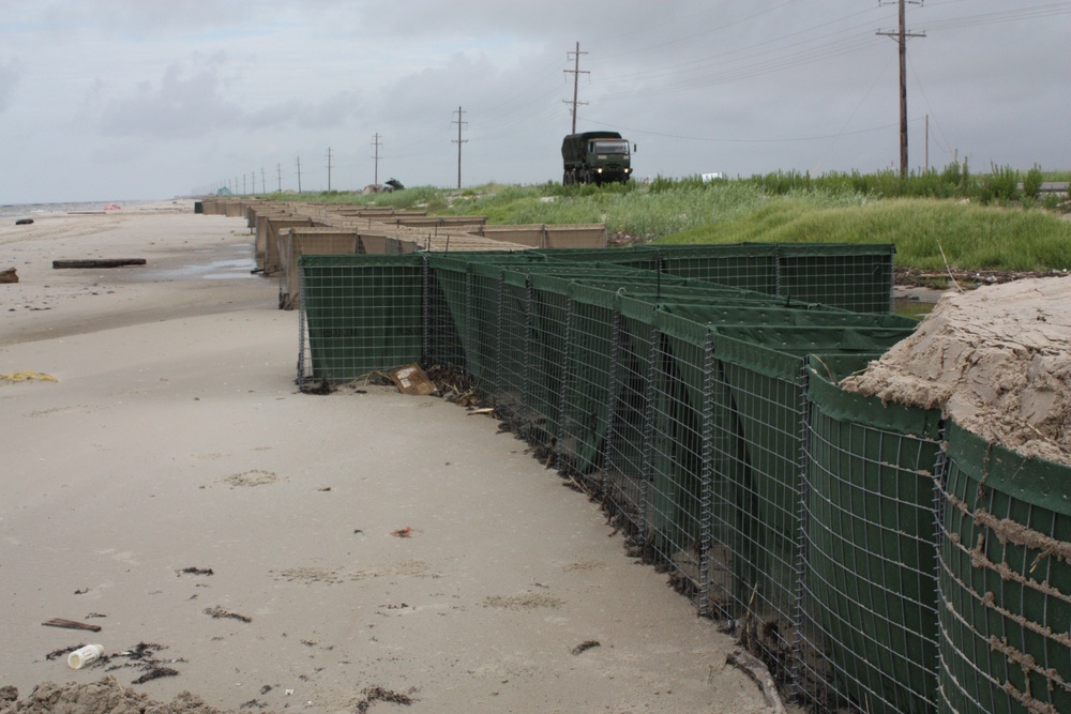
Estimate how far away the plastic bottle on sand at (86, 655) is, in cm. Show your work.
Edges: (68, 664), (103, 646)
Actual size ≈ 16.4 cm
Size in pixels = √((103 - 68)² + (664 - 646)²) = 39 px
Focal length ≈ 1110 px
Distance = focal length · actual size / size in pixels = 1110 · 16.4 / 39 = 466.8 cm
